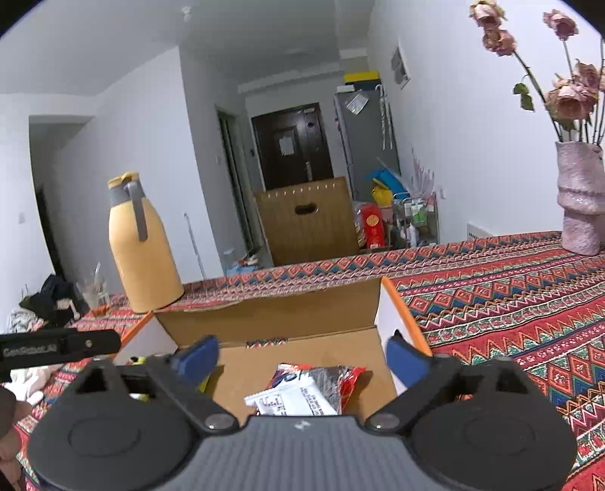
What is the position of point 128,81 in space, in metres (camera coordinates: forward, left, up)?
(2.137, 1.962, 2.143)

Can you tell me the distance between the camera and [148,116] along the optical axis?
228.7cm

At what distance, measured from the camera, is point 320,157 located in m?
4.409

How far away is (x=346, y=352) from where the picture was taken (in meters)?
0.314

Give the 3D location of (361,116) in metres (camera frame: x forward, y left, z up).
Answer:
(2.554, -0.601, 1.622)

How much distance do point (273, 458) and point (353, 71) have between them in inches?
154.44

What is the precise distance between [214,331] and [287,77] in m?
4.619

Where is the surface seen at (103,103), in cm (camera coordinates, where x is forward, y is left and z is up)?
(222.7, 236.3, 200.0)

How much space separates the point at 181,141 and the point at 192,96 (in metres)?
0.554

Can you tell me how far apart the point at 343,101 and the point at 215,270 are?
7.342 ft

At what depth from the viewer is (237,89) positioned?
3796 mm

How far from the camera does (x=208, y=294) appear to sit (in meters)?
0.590

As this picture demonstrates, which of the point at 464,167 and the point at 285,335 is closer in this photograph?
the point at 285,335

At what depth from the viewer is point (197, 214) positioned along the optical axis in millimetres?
2654

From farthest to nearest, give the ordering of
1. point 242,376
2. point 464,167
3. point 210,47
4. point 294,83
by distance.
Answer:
point 294,83
point 210,47
point 464,167
point 242,376

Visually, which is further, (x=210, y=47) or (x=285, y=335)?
(x=210, y=47)

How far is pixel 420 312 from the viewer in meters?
0.360

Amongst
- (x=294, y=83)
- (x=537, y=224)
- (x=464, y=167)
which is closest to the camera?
(x=537, y=224)

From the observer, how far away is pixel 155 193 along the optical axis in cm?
259.3

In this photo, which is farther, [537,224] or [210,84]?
[210,84]

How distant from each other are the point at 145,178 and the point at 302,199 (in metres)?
2.299

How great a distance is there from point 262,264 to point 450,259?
2.909 metres

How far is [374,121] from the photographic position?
2.561m
